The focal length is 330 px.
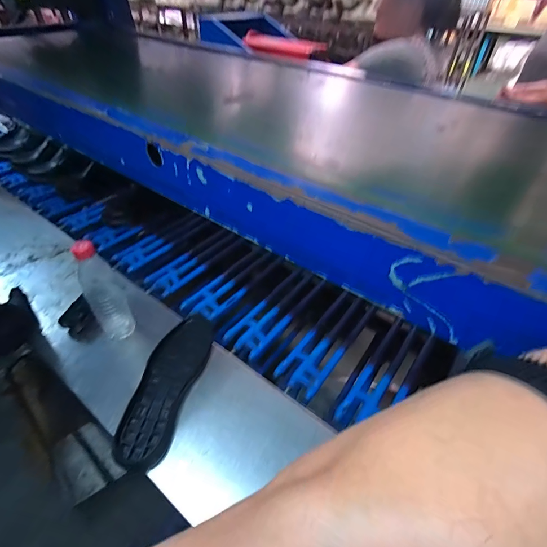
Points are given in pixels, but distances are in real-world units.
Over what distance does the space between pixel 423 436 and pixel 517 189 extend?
4.384 ft

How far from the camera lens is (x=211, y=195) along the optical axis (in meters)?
0.380

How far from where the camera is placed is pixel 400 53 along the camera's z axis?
3.170 feet

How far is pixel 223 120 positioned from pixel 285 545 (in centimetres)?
178.8

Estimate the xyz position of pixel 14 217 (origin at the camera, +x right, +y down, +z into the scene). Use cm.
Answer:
(-80.9, -17.3, 102.2)

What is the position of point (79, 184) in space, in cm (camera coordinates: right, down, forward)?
(-66.2, -30.5, 111.6)

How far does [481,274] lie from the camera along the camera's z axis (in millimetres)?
229

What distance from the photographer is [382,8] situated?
1.032 metres

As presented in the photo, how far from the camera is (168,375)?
0.601 metres

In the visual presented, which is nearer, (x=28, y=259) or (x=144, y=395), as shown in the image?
(x=144, y=395)

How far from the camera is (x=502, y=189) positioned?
46.79 inches

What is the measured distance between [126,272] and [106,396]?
37.2 centimetres

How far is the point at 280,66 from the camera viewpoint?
150.0 centimetres

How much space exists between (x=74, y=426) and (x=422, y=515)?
1.438m

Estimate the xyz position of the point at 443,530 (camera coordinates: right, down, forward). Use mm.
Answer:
(51, 78, 99)

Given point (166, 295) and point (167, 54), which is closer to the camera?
point (166, 295)

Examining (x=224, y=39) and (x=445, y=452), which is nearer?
(x=445, y=452)

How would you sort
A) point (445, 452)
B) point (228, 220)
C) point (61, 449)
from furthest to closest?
point (61, 449) > point (228, 220) > point (445, 452)

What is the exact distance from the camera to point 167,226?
100.3cm

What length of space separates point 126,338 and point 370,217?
58.6cm

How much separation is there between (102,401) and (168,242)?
0.517 m

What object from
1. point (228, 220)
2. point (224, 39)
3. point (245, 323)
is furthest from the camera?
point (224, 39)

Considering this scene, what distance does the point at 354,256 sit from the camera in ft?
1.035
